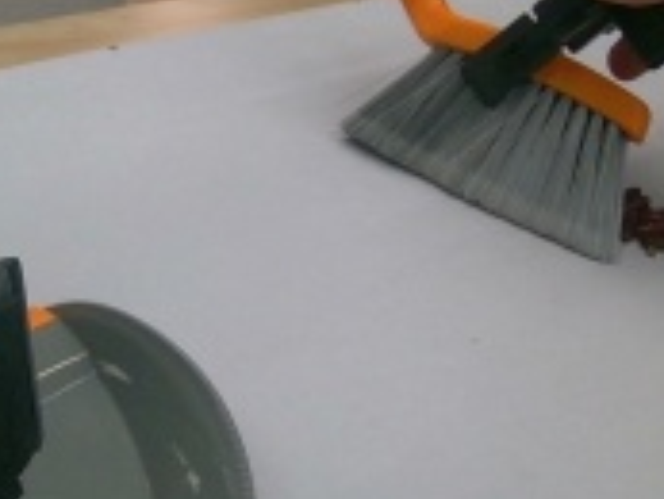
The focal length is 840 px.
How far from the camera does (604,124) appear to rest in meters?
0.376

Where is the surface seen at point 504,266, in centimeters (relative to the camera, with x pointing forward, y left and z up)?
(34.1, -7.1, -0.7)

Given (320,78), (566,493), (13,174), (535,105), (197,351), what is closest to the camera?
(566,493)

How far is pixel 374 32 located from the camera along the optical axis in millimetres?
557

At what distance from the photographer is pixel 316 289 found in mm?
312

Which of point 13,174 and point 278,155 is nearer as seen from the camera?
point 13,174

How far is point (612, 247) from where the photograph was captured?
35.4 centimetres

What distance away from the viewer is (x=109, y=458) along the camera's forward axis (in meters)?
0.231

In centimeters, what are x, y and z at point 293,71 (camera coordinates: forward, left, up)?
(48.5, 2.2, 10.3)

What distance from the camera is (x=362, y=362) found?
281 millimetres

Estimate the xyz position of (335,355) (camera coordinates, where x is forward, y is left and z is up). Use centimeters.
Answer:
(28.2, -0.2, -3.6)

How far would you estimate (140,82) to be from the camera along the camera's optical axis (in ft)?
1.464

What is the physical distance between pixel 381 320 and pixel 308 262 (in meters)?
0.042

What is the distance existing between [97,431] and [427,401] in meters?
0.103

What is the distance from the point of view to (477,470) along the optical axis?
247 mm

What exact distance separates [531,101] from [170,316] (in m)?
0.195

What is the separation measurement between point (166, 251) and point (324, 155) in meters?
0.110

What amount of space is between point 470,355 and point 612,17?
0.530 feet

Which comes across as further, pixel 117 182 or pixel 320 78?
pixel 320 78

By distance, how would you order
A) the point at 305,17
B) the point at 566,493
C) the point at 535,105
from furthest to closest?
the point at 305,17
the point at 535,105
the point at 566,493

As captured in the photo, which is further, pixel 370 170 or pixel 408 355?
pixel 370 170

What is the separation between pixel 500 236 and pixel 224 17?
30.3cm

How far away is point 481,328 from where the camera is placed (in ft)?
1.000
